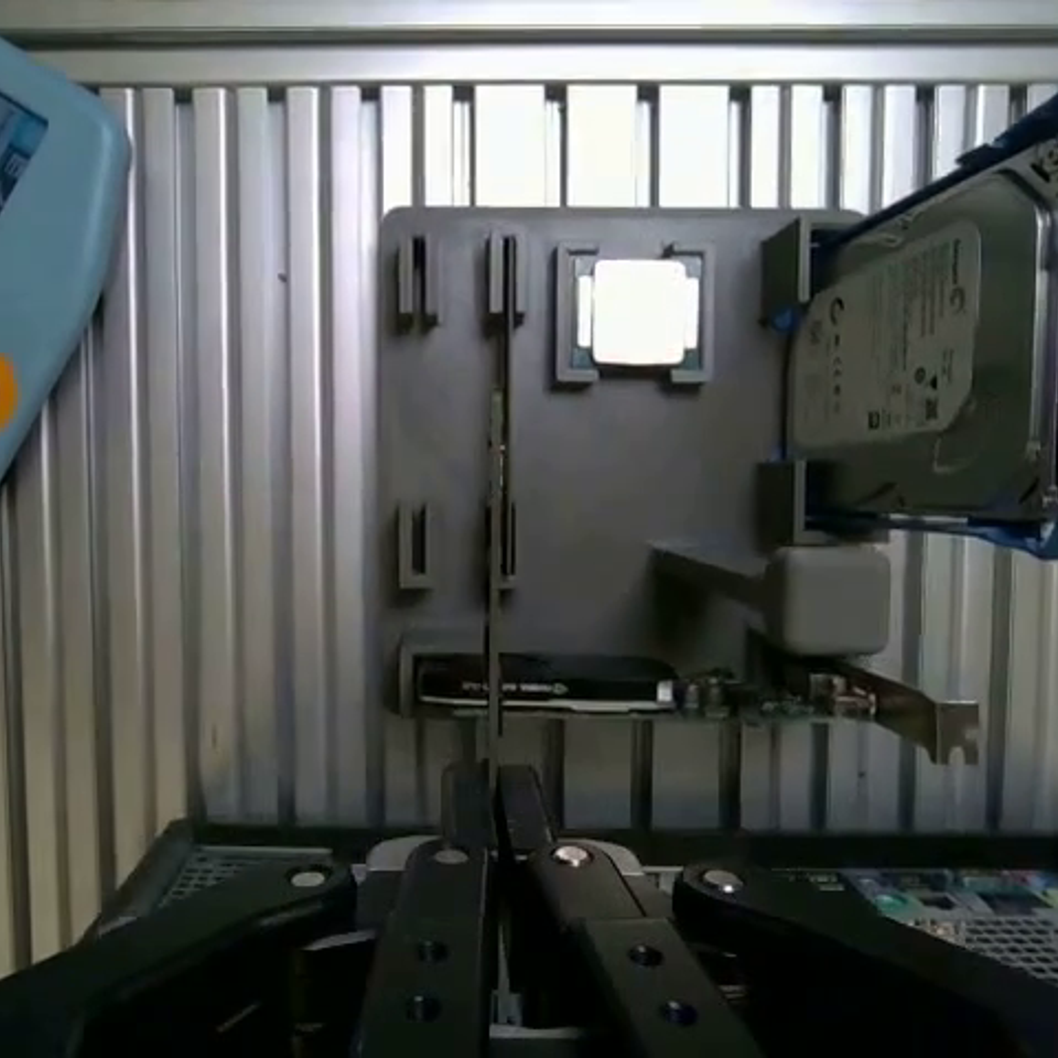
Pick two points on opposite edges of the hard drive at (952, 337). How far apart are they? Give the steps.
Actual span ≈ 10.2 cm
Opposite edges: (948, 516), (957, 175)
Apparent span = sqrt((957 - 948)^2 + (516 - 175)^2) = 341 px
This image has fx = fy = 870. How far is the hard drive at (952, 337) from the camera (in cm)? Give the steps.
Distance from the camera = focal length * actual span / apparent span = 870 * 10.2 / 341 = 26.0 cm
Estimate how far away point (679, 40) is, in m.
0.372
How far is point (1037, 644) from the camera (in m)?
0.382
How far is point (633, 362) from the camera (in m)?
0.355
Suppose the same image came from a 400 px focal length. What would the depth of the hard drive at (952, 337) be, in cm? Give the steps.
Distance from the camera = focal length * actual span / apparent span = 400 * 10.2 / 341 = 12.0 cm
